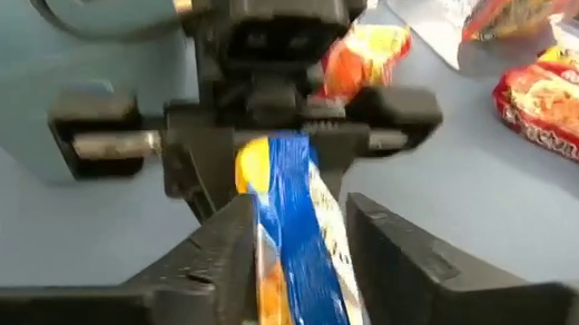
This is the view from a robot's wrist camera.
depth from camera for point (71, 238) The camera is 26.9 cm from point (71, 238).
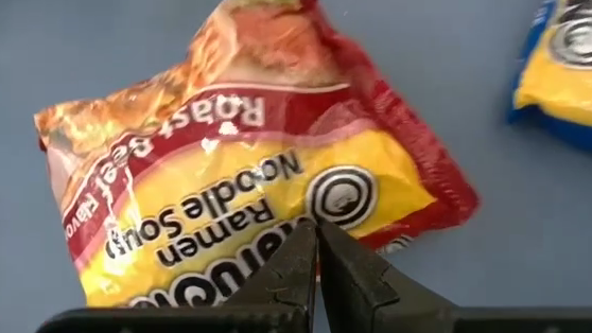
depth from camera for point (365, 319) The camera is 6.1 cm from point (365, 319).
